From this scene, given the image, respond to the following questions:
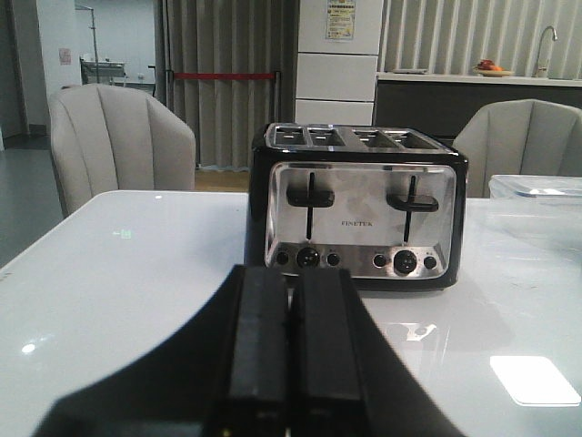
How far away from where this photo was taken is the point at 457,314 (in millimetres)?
513

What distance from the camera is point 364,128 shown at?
683mm

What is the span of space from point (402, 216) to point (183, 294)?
27.4cm

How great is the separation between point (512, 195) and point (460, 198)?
0.984 ft

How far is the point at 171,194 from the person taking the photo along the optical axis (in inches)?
35.74

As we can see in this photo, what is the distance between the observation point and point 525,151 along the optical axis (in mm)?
1690

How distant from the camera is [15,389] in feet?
1.224

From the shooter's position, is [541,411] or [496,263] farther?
[496,263]

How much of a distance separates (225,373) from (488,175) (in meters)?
1.802

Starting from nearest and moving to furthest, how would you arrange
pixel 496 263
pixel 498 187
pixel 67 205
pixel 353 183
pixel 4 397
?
pixel 4 397, pixel 353 183, pixel 496 263, pixel 498 187, pixel 67 205

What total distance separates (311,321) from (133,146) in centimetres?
159.0

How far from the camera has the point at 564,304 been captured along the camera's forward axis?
0.544 metres

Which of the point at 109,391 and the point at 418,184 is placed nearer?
the point at 109,391

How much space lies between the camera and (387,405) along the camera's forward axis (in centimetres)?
6.9

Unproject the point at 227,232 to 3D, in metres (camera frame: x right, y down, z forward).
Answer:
(-0.104, 0.056, 0.723)

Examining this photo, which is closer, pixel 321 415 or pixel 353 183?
pixel 321 415

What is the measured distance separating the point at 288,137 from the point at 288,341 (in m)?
0.526

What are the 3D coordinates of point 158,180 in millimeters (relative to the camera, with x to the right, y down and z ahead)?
(-494, -65, 1659)

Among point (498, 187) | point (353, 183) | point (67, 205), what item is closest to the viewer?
point (353, 183)

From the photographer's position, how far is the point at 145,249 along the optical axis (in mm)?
650

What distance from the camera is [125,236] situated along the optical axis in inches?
27.38

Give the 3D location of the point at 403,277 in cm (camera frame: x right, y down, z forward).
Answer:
(13.2, 9.3, 52.8)

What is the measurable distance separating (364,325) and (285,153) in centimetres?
41.5
